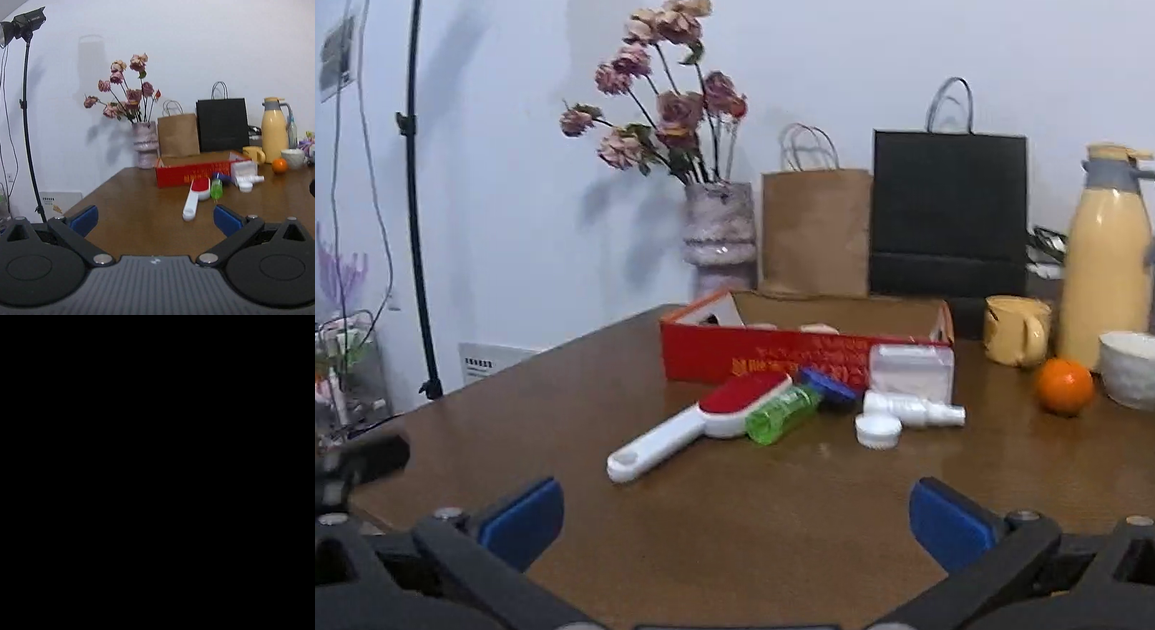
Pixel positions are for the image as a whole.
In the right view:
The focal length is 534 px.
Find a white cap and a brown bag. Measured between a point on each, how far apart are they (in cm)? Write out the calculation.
White cap: at (878, 432), depth ≈ 44.5 cm
Brown bag: at (815, 231), depth ≈ 89.2 cm
Offset across the image ≈ 27.7 cm
Depth offset = 89.2 - 44.5 = 44.7 cm
Straight-line distance = √(offset across the image² + depth offset²) = √(27.7² + 44.7²) = 52.6 cm
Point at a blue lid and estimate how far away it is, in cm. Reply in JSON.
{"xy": [827, 387], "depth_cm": 49.9}
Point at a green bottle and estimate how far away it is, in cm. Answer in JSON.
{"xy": [783, 415], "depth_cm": 46.5}
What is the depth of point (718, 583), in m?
0.289
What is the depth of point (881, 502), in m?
0.365
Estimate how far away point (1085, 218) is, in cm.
59.0
